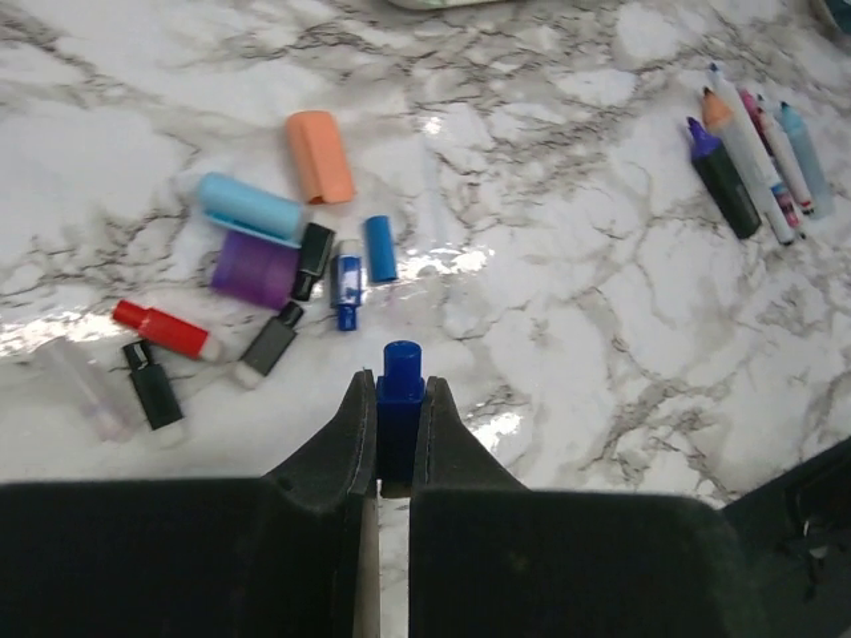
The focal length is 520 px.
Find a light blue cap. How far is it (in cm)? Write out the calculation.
Position in the image: (234, 205)
Opposite edges: (199, 191), (298, 228)
Size in pixels = sqrt((298 - 199)**2 + (228 - 191)**2) = 106 px
True size ~ 4.0 cm
Depth = focal length * true size / size in pixels = 520 * 4.0 / 106 = 19.6 cm
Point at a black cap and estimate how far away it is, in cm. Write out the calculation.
Position in the image: (317, 242)
Opposite edges: (303, 299), (321, 226)
Size in pixels = sqrt((321 - 303)**2 + (299 - 226)**2) = 75 px
True size ~ 3.3 cm
Depth = focal length * true size / size in pixels = 520 * 3.3 / 75 = 22.9 cm
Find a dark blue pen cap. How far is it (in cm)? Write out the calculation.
Position in the image: (376, 226)
Opposite edges: (375, 215), (384, 281)
Size in pixels = sqrt((384 - 375)**2 + (281 - 215)**2) = 67 px
True size ~ 3.1 cm
Depth = focal length * true size / size in pixels = 520 * 3.1 / 67 = 24.1 cm
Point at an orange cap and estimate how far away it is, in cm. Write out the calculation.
Position in the image: (314, 138)
Opposite edges: (306, 112), (333, 202)
Size in pixels = sqrt((333 - 306)**2 + (202 - 112)**2) = 94 px
True size ~ 4.1 cm
Depth = focal length * true size / size in pixels = 520 * 4.1 / 94 = 22.7 cm
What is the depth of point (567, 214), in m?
0.312
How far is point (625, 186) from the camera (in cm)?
33.8
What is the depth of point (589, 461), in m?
0.296
